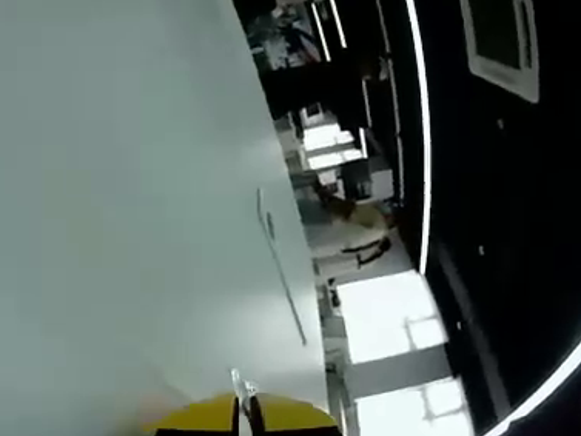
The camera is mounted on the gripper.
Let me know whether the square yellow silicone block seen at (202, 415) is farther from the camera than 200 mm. no
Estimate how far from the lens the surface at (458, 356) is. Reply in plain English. The distance between the lens and the surface at (458, 356) is 4560 mm.
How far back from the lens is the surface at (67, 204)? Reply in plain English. In camera coordinates, the surface at (67, 204) has a depth of 73 mm.
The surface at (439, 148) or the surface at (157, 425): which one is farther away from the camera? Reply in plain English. Comparing the surface at (439, 148) with the surface at (157, 425), the object at greater depth is the surface at (439, 148).
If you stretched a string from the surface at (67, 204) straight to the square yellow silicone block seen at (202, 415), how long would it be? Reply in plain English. The segment joining the surface at (67, 204) and the square yellow silicone block seen at (202, 415) has a length of 76 mm.
